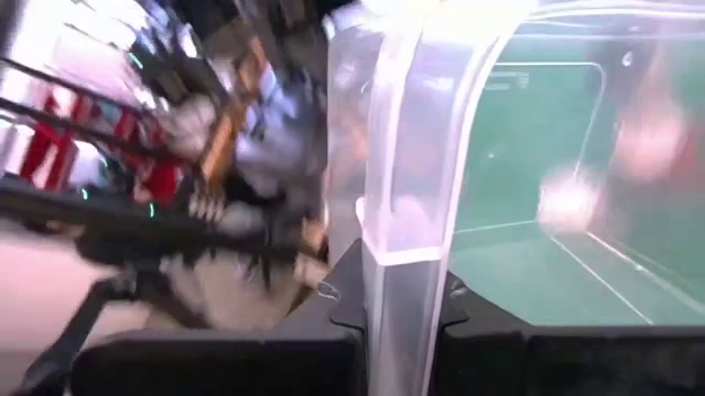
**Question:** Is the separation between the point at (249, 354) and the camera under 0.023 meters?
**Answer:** no

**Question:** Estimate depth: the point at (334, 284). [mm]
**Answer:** 75

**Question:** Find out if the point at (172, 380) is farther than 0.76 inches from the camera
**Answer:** yes

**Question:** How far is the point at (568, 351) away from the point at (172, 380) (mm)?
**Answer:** 39

